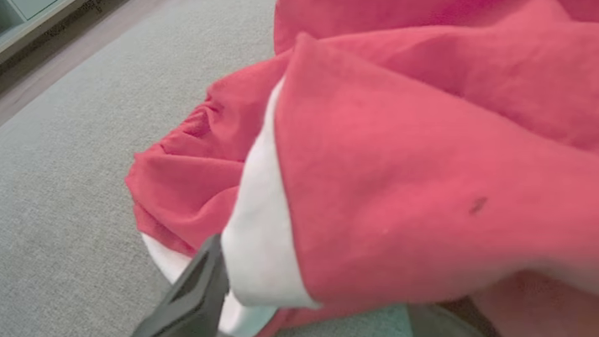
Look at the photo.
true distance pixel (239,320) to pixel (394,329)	46 mm.
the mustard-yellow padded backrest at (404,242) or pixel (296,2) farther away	No mustard-yellow padded backrest in this image.
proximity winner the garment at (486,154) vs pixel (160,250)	The garment at (486,154).
